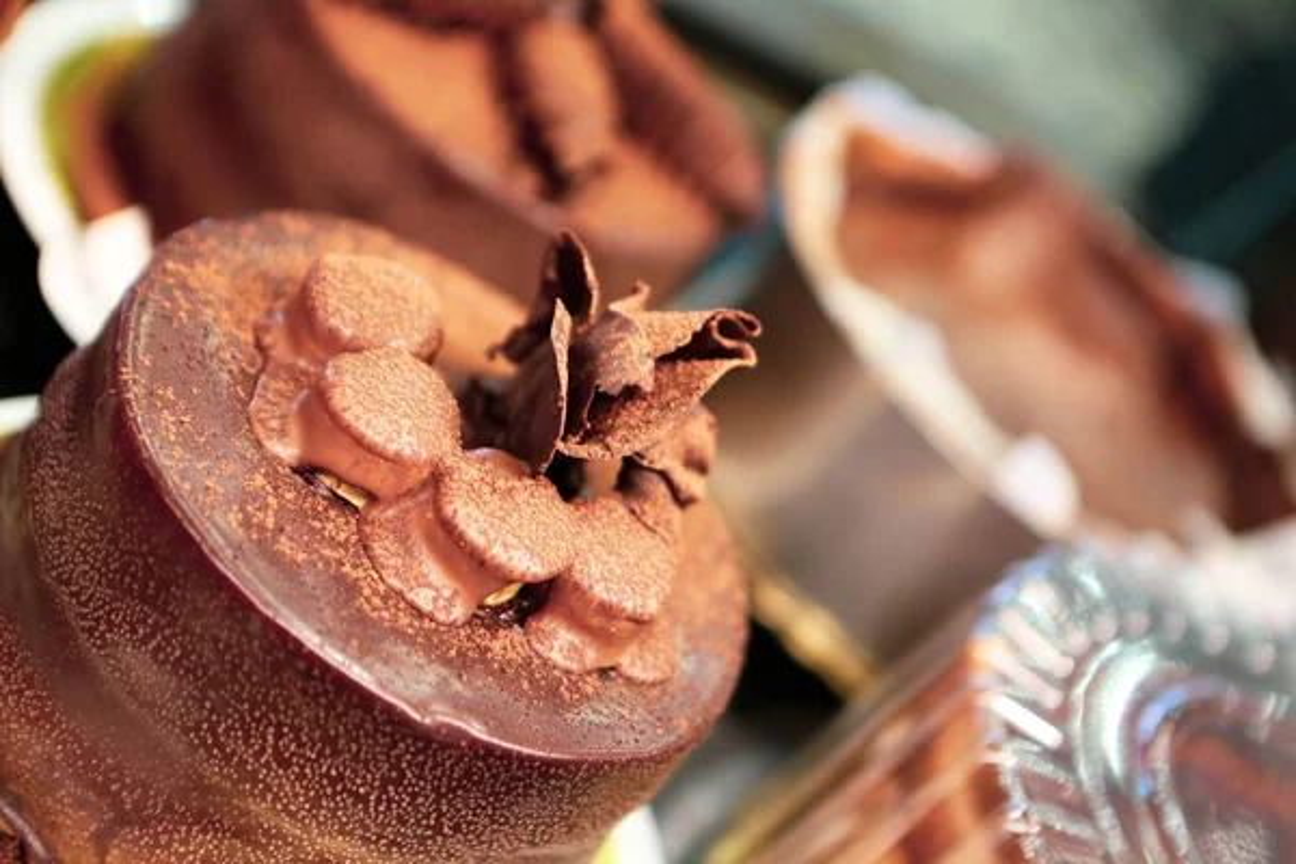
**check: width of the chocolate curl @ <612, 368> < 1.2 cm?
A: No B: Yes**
A: No

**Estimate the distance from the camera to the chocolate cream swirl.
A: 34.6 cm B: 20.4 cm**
B: 20.4 cm

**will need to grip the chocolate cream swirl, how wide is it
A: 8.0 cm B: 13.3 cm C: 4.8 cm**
C: 4.8 cm

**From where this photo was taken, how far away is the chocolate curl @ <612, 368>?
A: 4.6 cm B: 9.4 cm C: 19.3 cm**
C: 19.3 cm

